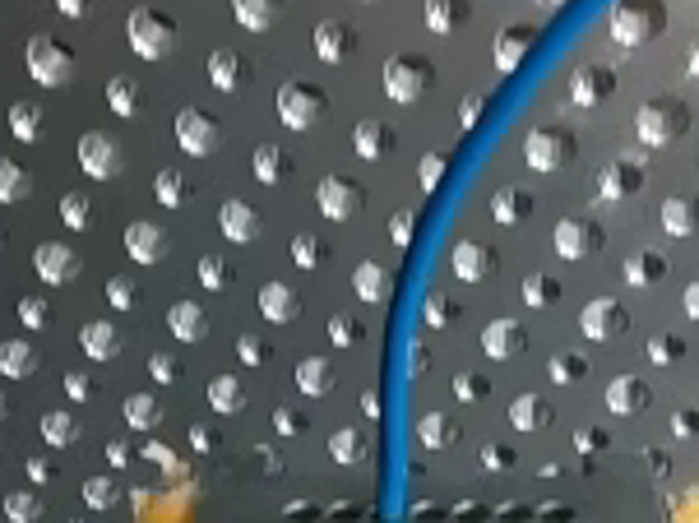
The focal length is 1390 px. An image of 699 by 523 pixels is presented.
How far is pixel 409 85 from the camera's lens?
247 millimetres

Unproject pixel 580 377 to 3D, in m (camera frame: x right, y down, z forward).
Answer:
(0.047, 0.023, 0.277)

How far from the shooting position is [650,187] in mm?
251

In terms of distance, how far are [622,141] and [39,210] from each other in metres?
0.111

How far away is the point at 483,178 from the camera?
255 mm

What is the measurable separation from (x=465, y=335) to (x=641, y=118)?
5.8 cm

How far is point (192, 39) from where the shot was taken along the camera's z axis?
0.807ft

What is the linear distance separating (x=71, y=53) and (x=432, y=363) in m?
0.092

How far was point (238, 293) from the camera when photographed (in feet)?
0.907

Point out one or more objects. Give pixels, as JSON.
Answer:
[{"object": "blue cable", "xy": [442, 210]}]

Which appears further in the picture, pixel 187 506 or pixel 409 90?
pixel 409 90

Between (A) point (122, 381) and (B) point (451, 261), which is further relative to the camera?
(A) point (122, 381)

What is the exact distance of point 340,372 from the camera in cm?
28.4

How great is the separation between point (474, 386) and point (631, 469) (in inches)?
6.37

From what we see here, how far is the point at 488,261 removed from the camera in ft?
0.871

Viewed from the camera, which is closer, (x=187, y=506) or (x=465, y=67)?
(x=187, y=506)

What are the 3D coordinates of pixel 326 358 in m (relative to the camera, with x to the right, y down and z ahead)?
(-0.005, 0.020, 0.283)

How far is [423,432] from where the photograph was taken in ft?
0.960
